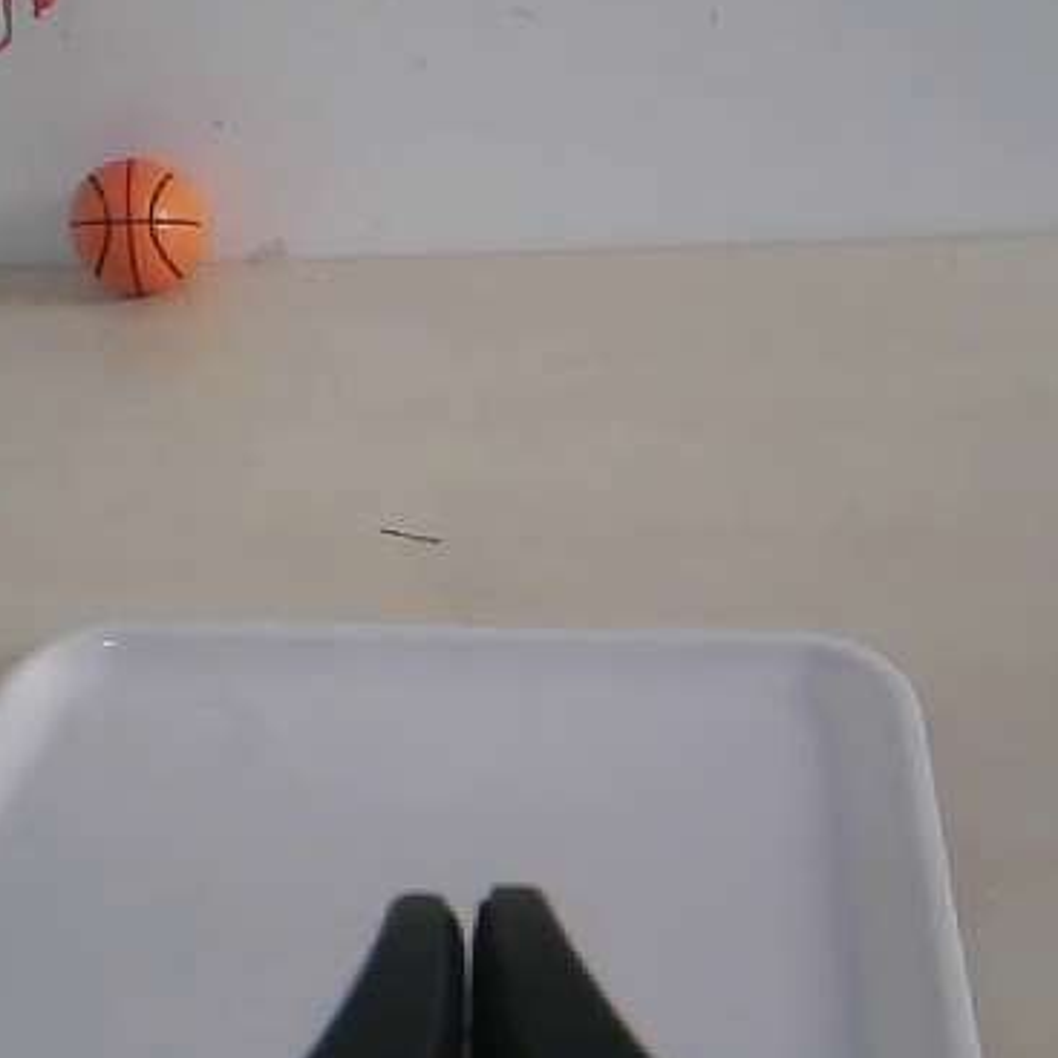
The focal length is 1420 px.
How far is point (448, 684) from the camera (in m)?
0.422
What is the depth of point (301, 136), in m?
0.654
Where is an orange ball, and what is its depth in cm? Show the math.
Pixel: (136, 220)
Edges: (138, 159), (138, 295)
Span in the image = 295 - 159 = 136 px
Real span ≈ 6.2 cm
Depth = focal length × real span / span in the image = 1420 × 6.2 / 136 = 64.7 cm
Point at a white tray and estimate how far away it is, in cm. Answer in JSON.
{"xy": [116, 926], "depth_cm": 35.7}
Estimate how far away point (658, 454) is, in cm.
52.1
